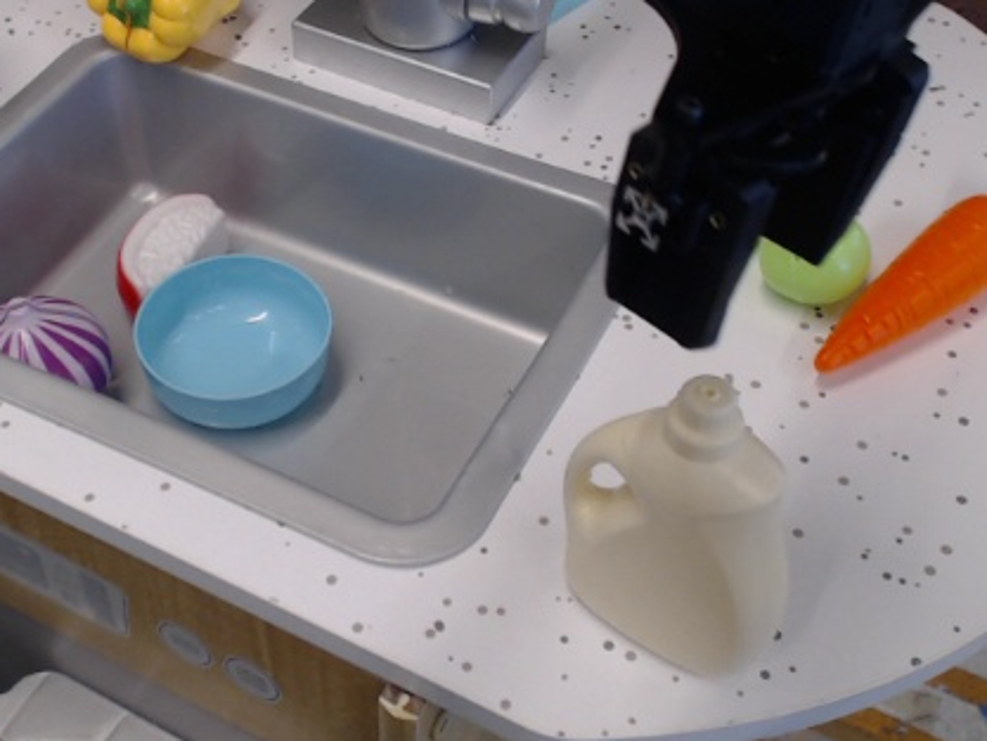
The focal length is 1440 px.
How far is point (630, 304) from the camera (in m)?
0.318
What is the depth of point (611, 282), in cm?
31.2
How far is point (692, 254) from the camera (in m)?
0.287
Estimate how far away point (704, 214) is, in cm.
28.1
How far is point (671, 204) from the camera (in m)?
0.273
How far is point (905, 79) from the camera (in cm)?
31.6
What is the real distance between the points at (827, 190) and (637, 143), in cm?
7.5
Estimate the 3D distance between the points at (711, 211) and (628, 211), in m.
0.016
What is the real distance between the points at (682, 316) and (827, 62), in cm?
6.3
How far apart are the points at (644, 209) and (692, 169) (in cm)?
1.2
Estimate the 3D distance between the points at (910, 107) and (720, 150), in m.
0.071
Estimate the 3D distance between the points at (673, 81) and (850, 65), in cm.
3.9
